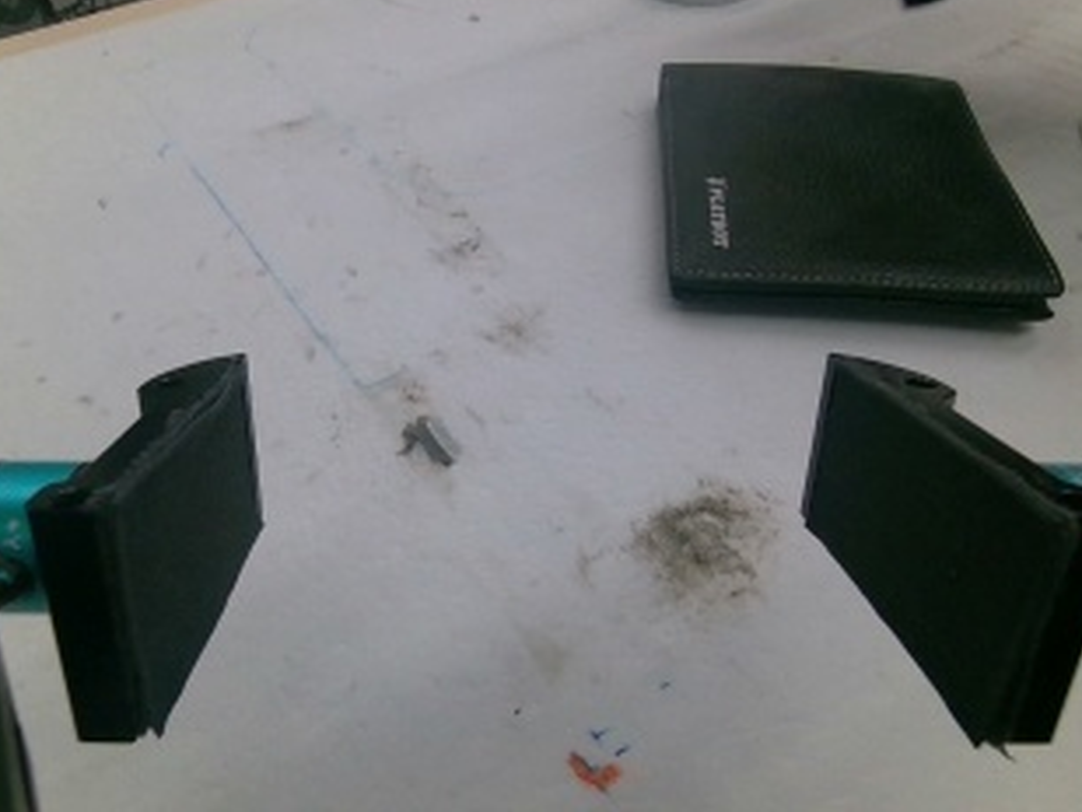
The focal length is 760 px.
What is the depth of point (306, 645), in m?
0.15
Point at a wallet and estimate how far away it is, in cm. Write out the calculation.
Position in the image: (838, 190)
Endpoints: (662, 178), (1018, 198)
Apparent span = sqrt((1018 - 662)^2 + (198 - 178)^2) = 357 px
Actual span: about 9.9 cm
Depth = focal length * actual span / apparent span = 760 * 9.9 / 357 = 21.1 cm
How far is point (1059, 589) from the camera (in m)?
0.07
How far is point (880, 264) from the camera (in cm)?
19.9
